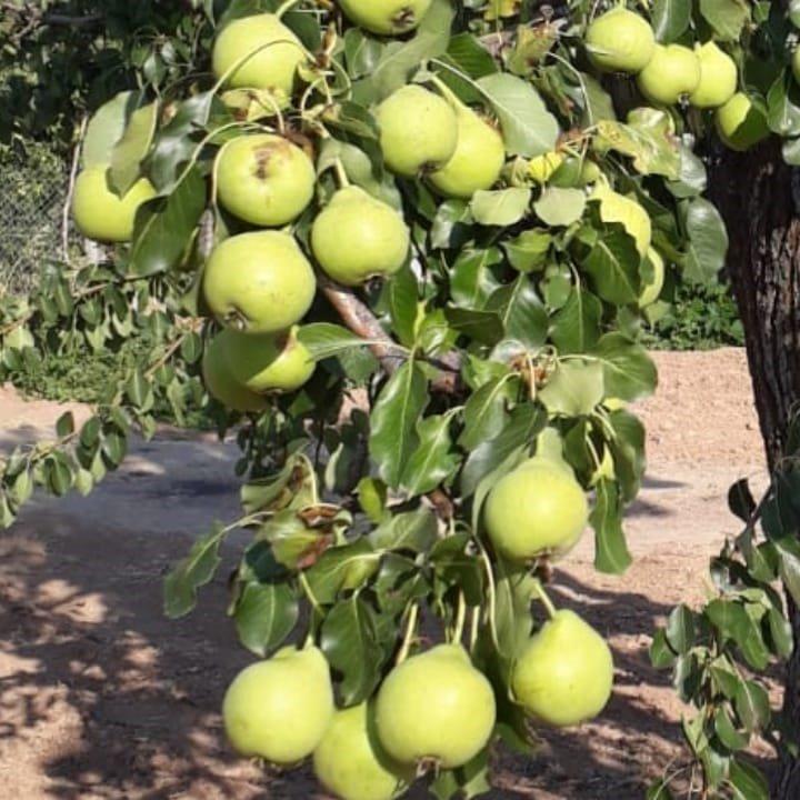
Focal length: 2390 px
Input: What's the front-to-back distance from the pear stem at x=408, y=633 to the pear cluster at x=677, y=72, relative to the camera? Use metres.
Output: 0.37 m.
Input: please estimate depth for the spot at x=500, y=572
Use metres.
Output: 1.32 m.
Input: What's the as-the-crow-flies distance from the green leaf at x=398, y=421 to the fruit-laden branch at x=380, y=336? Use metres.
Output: 0.06 m.
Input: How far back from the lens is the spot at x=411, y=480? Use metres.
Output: 1.38 m.
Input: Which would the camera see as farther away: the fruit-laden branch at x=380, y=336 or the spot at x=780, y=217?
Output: The spot at x=780, y=217.
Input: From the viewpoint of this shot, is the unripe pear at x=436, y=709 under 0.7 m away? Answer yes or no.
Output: No.
